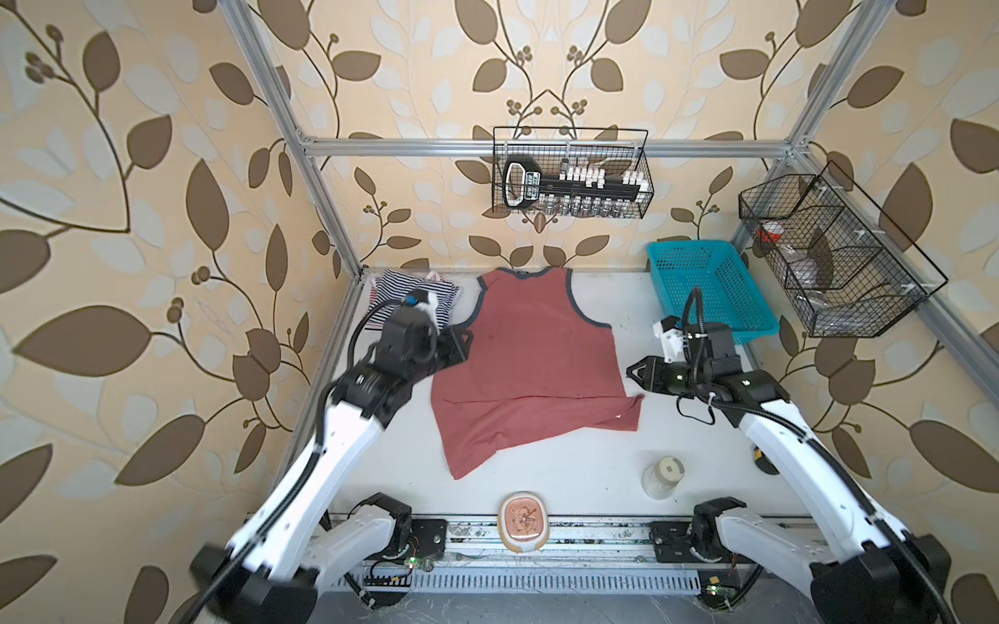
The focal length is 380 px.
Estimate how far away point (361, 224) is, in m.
1.132
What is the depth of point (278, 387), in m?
0.885
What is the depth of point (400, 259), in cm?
124.8
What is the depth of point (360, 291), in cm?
119.4
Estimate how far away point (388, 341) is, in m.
0.528
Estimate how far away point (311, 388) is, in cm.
103.0
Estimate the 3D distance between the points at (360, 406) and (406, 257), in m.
0.825
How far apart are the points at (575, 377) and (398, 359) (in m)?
0.554
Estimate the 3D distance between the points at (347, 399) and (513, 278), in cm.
75.4
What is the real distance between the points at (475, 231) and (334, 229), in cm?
40.6
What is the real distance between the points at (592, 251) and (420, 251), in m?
0.545
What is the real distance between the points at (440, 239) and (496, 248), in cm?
17.3
